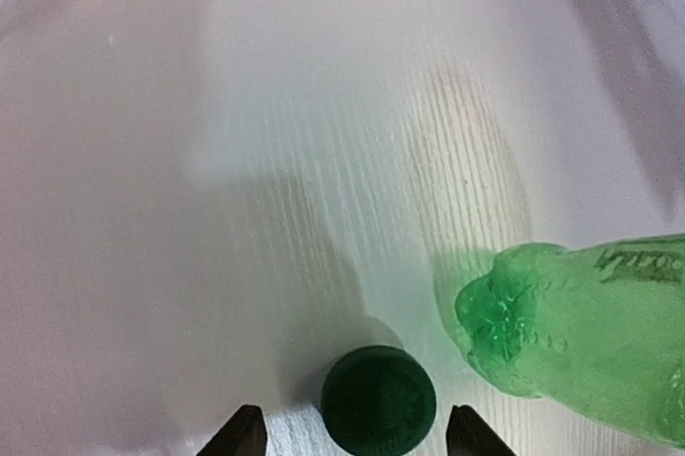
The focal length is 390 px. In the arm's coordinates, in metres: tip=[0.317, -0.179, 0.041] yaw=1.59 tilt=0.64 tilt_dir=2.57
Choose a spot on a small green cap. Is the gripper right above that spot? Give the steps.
Small green cap: at (378, 402)
Spot straight below the gripper: (315, 386)
Gap right in the image: about 0.020 m
Gap up in the image: about -0.005 m
Image right, in the arm's axes = (cos(yaw), sin(yaw)) = (cos(1.59), sin(1.59)) = (-0.019, 1.000)
Image up, in the arm's axes = (-sin(yaw), cos(yaw)) = (-1.000, -0.019)
Move = gap right * image right + gap up * image up = 0.020 * (-0.019, 1.000) + (-0.005) * (-1.000, -0.019) = (0.005, 0.020) m
Goal = tip + move = (0.317, -0.179) + (0.005, 0.020) = (0.322, -0.159) m
Length of the move = sqrt(0.005^2 + 0.020^2) = 0.021 m
Lined up (within 0.02 m)? 0.021 >= 0.02, so no
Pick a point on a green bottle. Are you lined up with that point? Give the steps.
Green bottle: at (610, 330)
Spot straight below the gripper: (315, 386)
Gap right in the image: about 0.059 m
Gap up in the image: about 0.024 m
Image right, in the arm's axes = (cos(yaw), sin(yaw)) = (cos(1.59), sin(1.59)) = (-0.019, 1.000)
Image up, in the arm's axes = (-sin(yaw), cos(yaw)) = (-1.000, -0.019)
Move = gap right * image right + gap up * image up = 0.059 * (-0.019, 1.000) + 0.024 * (-1.000, -0.019) = (-0.025, 0.059) m
Goal = tip + move = (0.317, -0.179) + (-0.025, 0.059) = (0.292, -0.120) m
Length of the move = sqrt((-0.025)^2 + 0.059^2) = 0.064 m
Lined up (within 0.02 m)? 0.064 >= 0.02, so no
